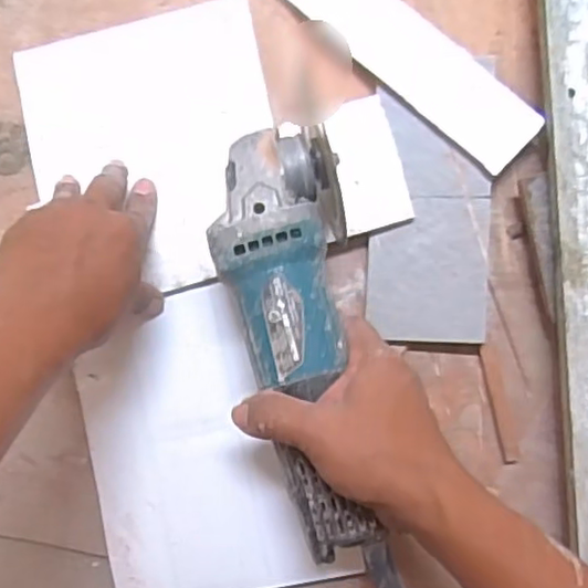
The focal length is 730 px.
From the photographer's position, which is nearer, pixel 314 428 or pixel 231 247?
pixel 314 428

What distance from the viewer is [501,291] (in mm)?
500

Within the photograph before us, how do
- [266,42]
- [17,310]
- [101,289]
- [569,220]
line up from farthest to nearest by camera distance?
1. [266,42]
2. [569,220]
3. [101,289]
4. [17,310]

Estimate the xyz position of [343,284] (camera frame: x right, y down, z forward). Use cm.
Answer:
(3.3, -0.5, 50.3)

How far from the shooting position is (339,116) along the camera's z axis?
1.639 feet

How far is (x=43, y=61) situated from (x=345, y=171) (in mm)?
225

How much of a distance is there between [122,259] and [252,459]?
163mm

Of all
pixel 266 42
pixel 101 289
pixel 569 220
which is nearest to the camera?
pixel 101 289

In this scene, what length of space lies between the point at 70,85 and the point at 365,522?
1.147 ft

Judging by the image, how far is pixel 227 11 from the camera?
51.6 cm

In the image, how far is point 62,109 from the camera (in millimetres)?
505

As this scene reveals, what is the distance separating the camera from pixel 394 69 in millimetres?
502

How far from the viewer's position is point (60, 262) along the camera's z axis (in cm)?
37.4

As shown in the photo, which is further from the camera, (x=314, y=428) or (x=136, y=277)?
(x=136, y=277)

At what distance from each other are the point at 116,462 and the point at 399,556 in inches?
7.98

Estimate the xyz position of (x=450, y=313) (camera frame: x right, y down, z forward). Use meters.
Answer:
(0.102, 0.014, 0.485)

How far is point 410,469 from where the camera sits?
35.3 cm

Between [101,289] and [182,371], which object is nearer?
[101,289]

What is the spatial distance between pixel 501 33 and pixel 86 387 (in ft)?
1.205

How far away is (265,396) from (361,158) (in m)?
0.187

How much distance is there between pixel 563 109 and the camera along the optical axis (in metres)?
0.472

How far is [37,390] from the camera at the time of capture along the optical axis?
32.6 centimetres

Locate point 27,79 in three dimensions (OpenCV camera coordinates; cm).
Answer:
(-18.7, -14.9, 51.5)
